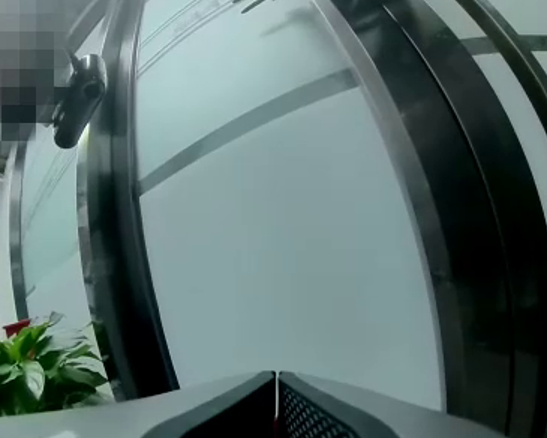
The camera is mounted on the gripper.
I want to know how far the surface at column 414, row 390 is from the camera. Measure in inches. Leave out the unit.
10.1
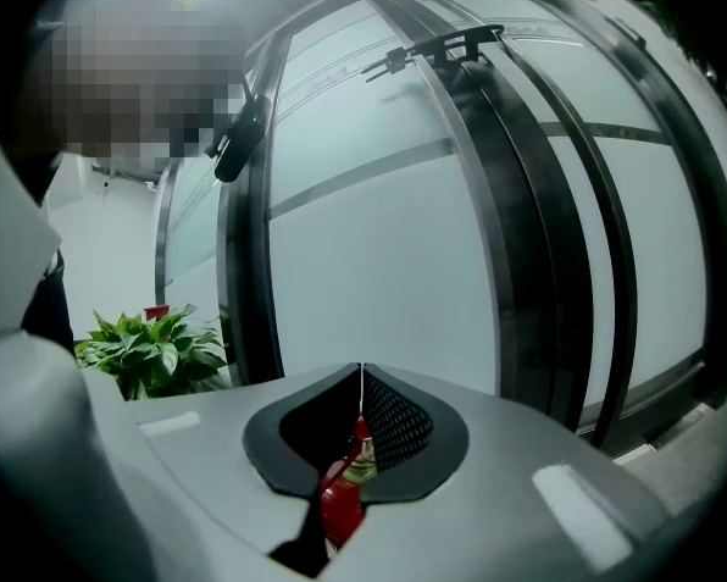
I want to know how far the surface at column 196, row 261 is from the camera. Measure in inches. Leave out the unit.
29.2
